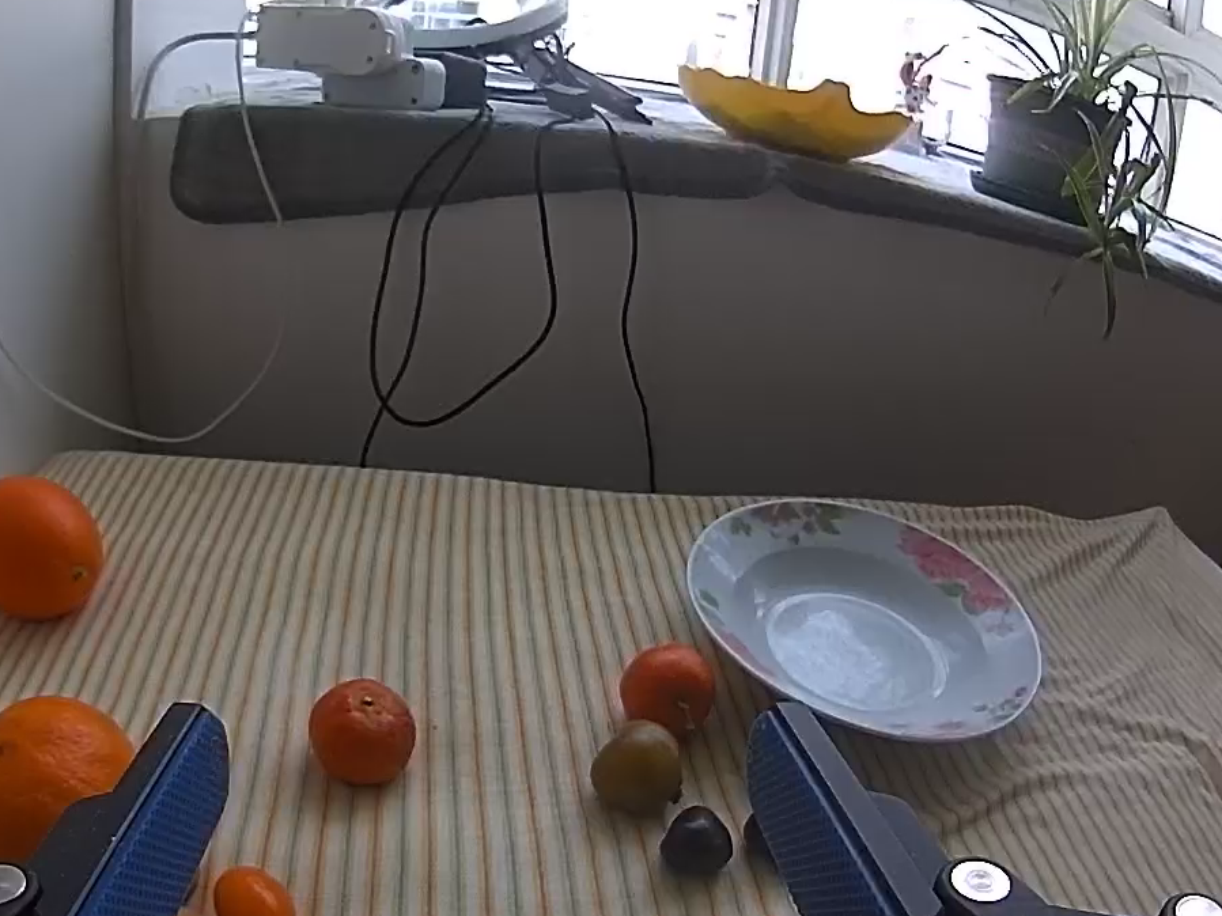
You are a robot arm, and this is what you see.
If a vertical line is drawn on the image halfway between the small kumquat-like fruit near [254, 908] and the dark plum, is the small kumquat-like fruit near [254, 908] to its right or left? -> Left
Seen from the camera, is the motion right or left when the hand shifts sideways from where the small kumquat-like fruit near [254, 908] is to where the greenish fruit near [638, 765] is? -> Right
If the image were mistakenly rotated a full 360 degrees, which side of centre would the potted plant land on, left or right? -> Right
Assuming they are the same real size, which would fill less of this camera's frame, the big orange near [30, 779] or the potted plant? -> The potted plant
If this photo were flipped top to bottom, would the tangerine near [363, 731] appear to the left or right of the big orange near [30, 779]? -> Right
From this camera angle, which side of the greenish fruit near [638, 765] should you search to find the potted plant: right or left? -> Right
